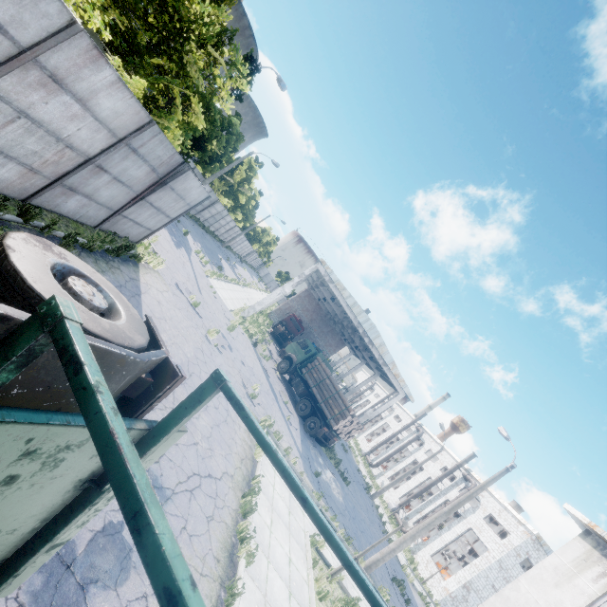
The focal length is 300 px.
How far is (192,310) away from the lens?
1441cm

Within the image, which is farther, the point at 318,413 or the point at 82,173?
the point at 318,413

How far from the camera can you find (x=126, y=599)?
416cm

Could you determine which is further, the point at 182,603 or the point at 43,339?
the point at 43,339

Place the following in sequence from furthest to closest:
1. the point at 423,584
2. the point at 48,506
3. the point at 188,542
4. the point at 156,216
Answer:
the point at 423,584 → the point at 156,216 → the point at 188,542 → the point at 48,506

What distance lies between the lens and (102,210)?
9.62 metres

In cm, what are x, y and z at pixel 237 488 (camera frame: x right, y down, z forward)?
(-185, 521, 852)

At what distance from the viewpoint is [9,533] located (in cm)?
209

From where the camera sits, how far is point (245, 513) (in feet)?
26.0

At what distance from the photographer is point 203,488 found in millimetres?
7137

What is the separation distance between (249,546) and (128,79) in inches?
556

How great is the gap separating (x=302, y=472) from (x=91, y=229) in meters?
13.1

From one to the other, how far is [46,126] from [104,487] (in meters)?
7.18

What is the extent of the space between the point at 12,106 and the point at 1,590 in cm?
705

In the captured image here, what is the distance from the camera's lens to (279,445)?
543 inches

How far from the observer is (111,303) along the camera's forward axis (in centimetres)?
281

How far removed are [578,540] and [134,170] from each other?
57.7ft

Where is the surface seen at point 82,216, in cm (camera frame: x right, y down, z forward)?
(-674, -265, 928)

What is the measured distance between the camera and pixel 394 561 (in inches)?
886

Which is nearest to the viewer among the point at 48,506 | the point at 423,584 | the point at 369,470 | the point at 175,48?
the point at 48,506

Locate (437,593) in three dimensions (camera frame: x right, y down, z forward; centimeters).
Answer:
(1235, 2666, 2792)

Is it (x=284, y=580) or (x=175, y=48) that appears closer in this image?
(x=284, y=580)

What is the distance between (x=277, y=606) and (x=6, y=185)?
37.2 ft
